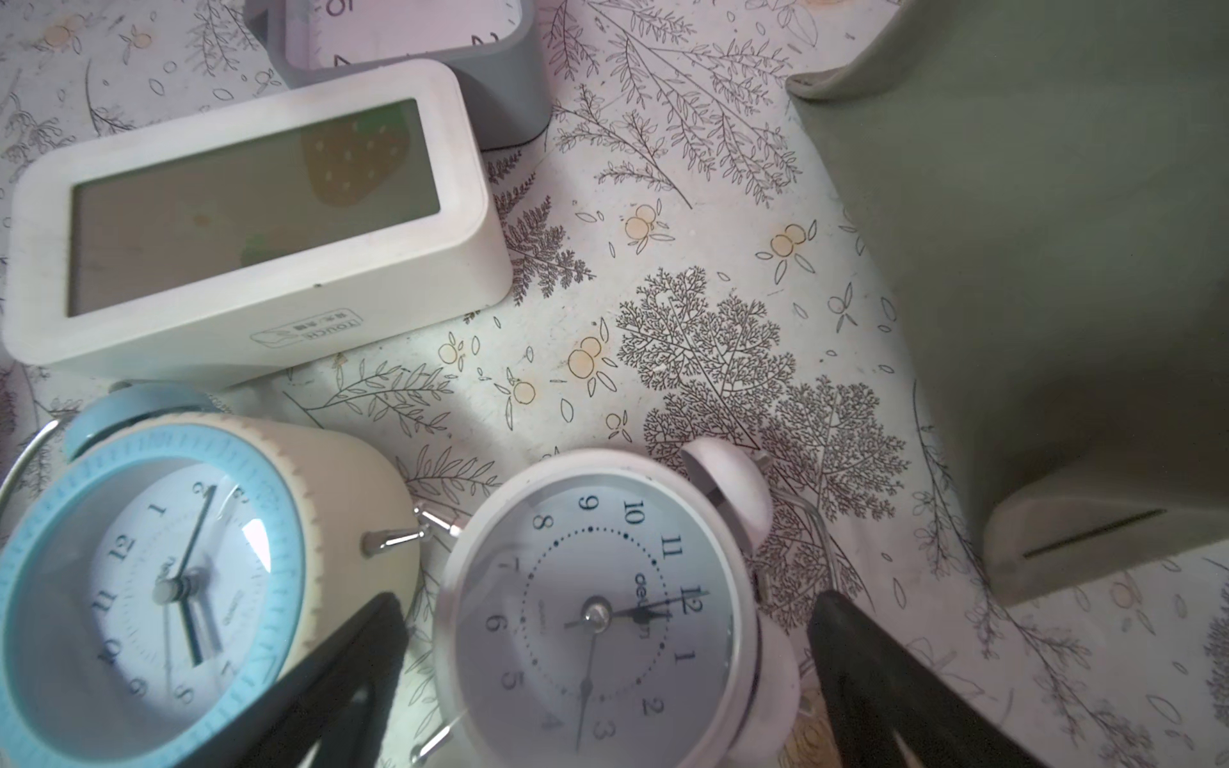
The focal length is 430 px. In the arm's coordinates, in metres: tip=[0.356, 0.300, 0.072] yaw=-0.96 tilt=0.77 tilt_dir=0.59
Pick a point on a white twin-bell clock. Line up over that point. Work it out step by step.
White twin-bell clock: pixel (593, 619)
Spot straight below the gripper: (608, 613)
Gap right in the image ~ -0.003 m
Gap up in the image ~ -0.001 m
Image right, in the arm's axes = (cos(yaw), sin(yaw)) = (cos(-0.96), sin(-0.96)) = (0.574, -0.819)
Image up, in the arm's axes = (-sin(yaw), cos(yaw)) = (0.819, 0.574)
Move = gap right * image right + gap up * image up = -0.003 * (0.574, -0.819) + (-0.001) * (0.819, 0.574) = (-0.003, 0.002) m
New position = tip + move = (0.356, 0.300) + (-0.003, 0.002) = (0.353, 0.302) m
Length of the move = sqrt((-0.003)**2 + 0.002**2) = 0.004 m
Lined up already (within 0.02 m)? 0.004 < 0.02, so yes
